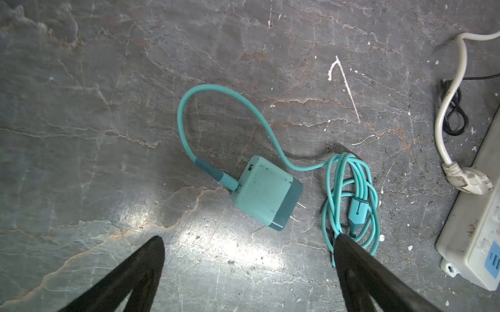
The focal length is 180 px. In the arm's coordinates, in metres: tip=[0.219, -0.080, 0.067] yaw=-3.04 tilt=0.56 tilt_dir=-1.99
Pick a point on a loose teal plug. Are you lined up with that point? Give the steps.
Loose teal plug: pixel (266, 193)
Where the gripper would land: (229, 211)
Offset right in the image ~ 0.023 m
Offset up in the image ~ 0.020 m
Image right, in the arm's axes = (cos(yaw), sin(yaw)) = (cos(-3.04), sin(-3.04)) = (-0.995, -0.101)
Image up, in the arm's axes = (-sin(yaw), cos(yaw)) = (0.101, -0.995)
Move = offset right * image right + offset up * image up = 0.023 * (-0.995, -0.101) + 0.020 * (0.101, -0.995) = (-0.021, -0.022) m
Goal = tip + move = (0.219, -0.080) + (-0.021, -0.022) = (0.198, -0.102) m
Length of the move = sqrt((-0.021)**2 + (-0.022)**2) = 0.030 m
Lined up (within 0.02 m)? 0.030 >= 0.02, so no
